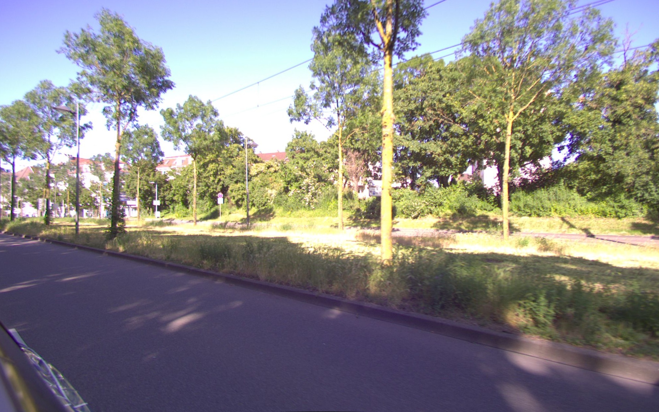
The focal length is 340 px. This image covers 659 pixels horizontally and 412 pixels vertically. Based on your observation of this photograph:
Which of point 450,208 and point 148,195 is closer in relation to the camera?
point 450,208

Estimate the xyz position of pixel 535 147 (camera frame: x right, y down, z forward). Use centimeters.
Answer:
(1287, -341, 2088)

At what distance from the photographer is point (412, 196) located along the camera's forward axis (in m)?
28.3

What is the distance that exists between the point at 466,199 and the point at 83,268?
2336cm

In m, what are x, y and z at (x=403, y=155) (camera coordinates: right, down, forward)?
(7.49, -4.50, 32.30)

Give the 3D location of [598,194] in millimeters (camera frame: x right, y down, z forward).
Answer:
(17282, -638, 21622)

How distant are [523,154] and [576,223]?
521 cm

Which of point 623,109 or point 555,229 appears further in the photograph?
point 623,109

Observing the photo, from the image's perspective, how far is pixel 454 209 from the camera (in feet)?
83.6

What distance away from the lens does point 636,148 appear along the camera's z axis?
2174cm

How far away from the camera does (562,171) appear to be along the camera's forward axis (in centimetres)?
2390

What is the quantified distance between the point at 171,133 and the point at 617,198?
29641mm

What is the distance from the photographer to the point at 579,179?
23.5 m

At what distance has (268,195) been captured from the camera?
41.0 meters

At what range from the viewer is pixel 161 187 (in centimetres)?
5972

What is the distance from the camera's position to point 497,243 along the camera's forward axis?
486 inches

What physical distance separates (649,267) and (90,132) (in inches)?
1080

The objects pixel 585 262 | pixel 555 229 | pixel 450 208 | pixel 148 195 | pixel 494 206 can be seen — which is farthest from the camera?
pixel 148 195

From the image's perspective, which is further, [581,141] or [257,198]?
[257,198]

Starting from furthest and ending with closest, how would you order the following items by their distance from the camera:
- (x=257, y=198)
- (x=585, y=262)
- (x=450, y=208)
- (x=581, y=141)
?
(x=257, y=198), (x=450, y=208), (x=581, y=141), (x=585, y=262)

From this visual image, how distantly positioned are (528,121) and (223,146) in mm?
23015

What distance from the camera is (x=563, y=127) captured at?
62.3ft

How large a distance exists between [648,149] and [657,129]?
4279mm
